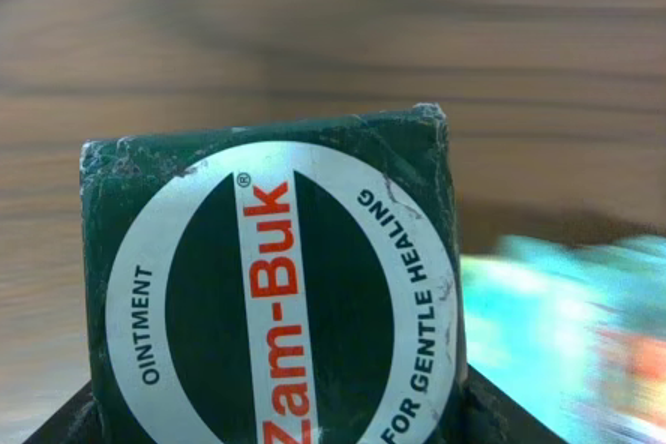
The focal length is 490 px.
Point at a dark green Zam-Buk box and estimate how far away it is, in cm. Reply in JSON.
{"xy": [276, 338], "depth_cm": 7.2}
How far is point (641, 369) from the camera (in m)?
0.168
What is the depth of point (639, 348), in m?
0.170
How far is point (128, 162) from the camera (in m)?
0.077
